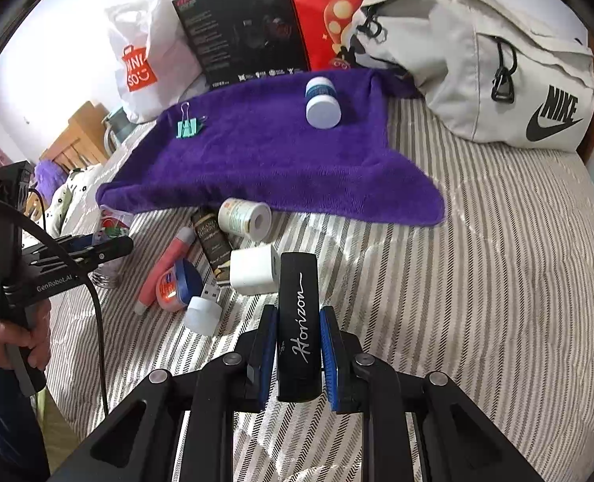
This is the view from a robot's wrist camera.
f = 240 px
[request] closer one? point (413, 231) / point (242, 349)
(A) point (242, 349)
(B) point (413, 231)
[reply] A
[request] Find the distance between point (116, 107) and the camera.
(A) 44 centimetres
(B) 86 centimetres
[reply] A
[request] Which is farther away in this picture, point (214, 411) or point (286, 305)?
(A) point (214, 411)
(B) point (286, 305)
[reply] B
